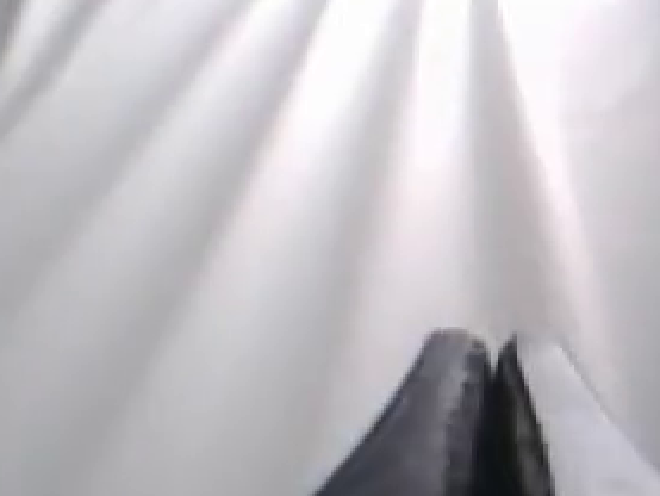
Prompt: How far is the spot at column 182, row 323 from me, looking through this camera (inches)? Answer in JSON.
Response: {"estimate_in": 18.9}

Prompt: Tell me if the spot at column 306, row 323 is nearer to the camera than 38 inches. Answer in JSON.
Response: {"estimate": true}

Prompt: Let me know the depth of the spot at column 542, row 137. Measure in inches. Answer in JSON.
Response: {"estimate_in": 20.2}

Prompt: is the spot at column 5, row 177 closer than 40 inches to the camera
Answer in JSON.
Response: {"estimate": true}

